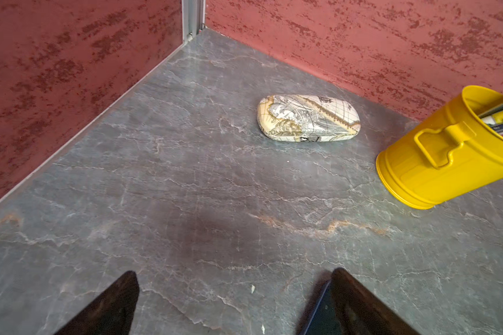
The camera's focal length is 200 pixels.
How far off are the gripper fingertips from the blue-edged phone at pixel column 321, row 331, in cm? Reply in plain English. Around 13.0 centimetres, I'd say.
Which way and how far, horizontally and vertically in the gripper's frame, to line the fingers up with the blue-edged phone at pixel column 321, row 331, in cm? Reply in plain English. It's 7.4 centimetres to the right and 10.4 centimetres down.
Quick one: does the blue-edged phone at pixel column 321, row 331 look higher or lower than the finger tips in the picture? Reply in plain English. The blue-edged phone at pixel column 321, row 331 is lower in the picture.
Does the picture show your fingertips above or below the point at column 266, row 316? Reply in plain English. The fingertips appear above the point at column 266, row 316 in the picture.
